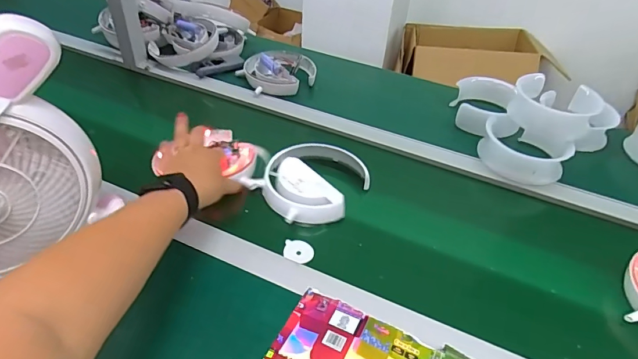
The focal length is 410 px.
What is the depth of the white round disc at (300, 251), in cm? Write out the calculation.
Edge pixels: (282, 251), (314, 251)
Actual size ≈ 4.3 cm
Size in the image = 314 − 282 = 32 px
Depth = focal length × actual size / size in the image = 410 × 4.3 / 32 = 55.1 cm
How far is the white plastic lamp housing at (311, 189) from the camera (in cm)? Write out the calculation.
Edge pixels: (261, 186), (370, 186)
Actual size ≈ 16.7 cm
Size in the image = 370 − 261 = 109 px
Depth = focal length × actual size / size in the image = 410 × 16.7 / 109 = 62.8 cm
